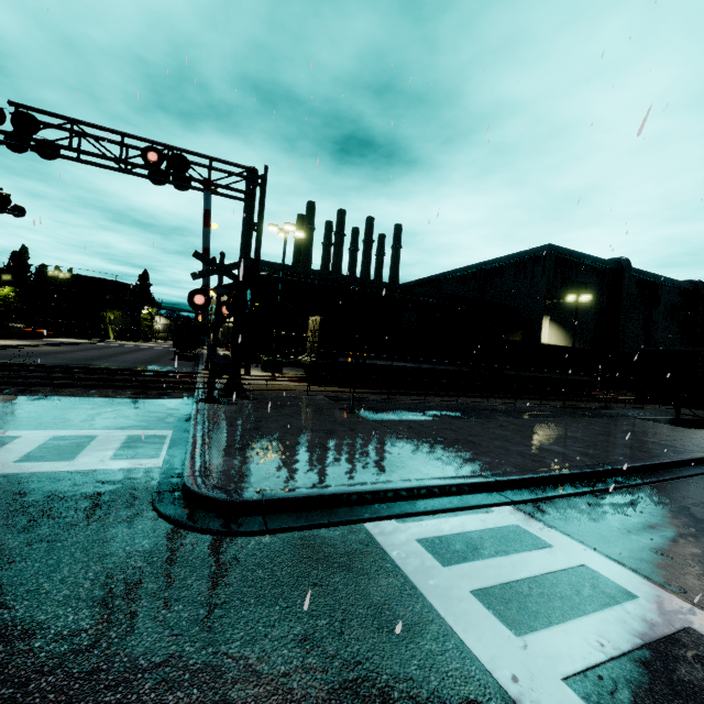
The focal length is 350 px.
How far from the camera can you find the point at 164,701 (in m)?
2.37

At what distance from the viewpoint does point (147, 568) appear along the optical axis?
369 centimetres

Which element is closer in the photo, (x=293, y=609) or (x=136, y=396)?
(x=293, y=609)

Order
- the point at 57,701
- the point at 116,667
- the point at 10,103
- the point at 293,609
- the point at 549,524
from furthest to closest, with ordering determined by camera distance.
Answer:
1. the point at 10,103
2. the point at 549,524
3. the point at 293,609
4. the point at 116,667
5. the point at 57,701

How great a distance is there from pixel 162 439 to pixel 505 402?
18.4 metres

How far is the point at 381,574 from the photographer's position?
3.92 m

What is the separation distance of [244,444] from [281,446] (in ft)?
2.48

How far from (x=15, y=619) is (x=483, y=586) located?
434 cm

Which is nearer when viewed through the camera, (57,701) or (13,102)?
(57,701)

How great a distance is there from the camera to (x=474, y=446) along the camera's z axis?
359 inches

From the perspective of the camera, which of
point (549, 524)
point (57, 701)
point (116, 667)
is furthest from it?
point (549, 524)

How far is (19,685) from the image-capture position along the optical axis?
238cm

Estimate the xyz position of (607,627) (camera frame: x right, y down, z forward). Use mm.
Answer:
(2483, 2676, 3418)

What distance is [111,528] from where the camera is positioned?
436 cm

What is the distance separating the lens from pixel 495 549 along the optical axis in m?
4.67

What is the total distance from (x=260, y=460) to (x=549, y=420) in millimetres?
12838

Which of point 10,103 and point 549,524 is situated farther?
point 10,103

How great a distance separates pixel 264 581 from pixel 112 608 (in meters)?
1.32

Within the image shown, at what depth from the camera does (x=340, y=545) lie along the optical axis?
14.6 ft

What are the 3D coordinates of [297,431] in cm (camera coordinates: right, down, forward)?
(-139, 204, 901)

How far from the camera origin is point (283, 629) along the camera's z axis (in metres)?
3.05

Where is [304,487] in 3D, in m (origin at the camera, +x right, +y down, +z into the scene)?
(-0.74, 2.09, 5.41)

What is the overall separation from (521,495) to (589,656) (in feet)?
11.7
